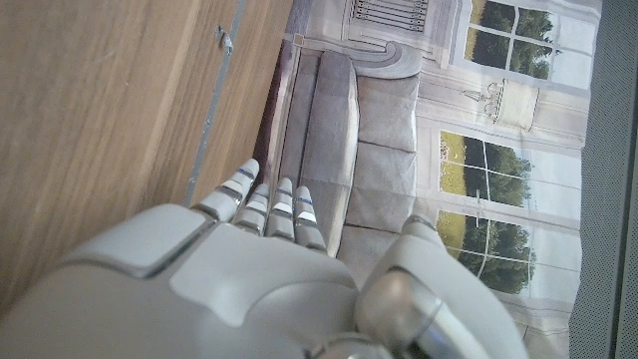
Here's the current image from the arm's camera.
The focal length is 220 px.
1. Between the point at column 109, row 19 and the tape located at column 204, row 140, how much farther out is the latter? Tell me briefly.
Estimated 5.6 inches.
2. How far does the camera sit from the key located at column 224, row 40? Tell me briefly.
Roughly 9.7 inches.
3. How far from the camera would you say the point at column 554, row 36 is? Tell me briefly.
Somewhere near 23.9 inches.
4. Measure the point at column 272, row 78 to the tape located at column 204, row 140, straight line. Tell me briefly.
About 12.7 inches apart.
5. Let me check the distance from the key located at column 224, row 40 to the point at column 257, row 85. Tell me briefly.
Best guess: 7.0 inches.
